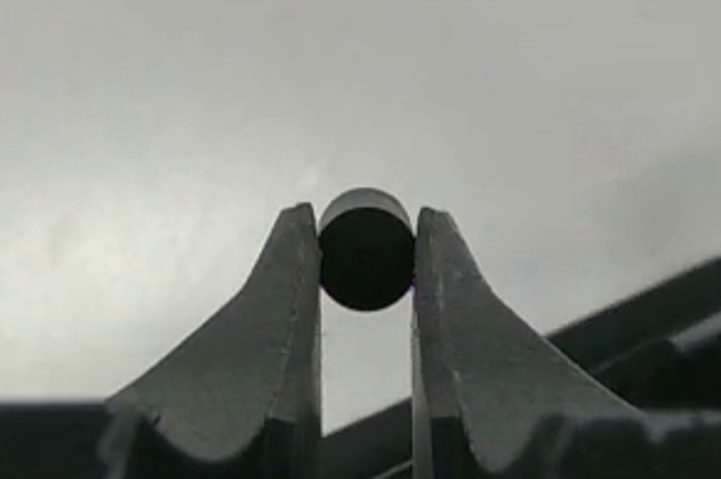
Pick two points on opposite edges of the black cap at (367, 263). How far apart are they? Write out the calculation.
Actual span ≈ 1.8 cm
Edge pixels: (367, 188), (367, 312)
Span in pixels = 312 - 188 = 124 px
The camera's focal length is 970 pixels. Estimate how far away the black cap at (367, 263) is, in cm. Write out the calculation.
Distance = focal length * actual span / span in pixels = 970 * 1.8 / 124 = 14.1 cm
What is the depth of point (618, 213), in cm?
62.6
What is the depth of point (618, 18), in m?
0.656
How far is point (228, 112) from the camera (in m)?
0.500
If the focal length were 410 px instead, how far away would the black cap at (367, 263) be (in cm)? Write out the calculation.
Distance = focal length * actual span / span in pixels = 410 * 1.8 / 124 = 6.0 cm
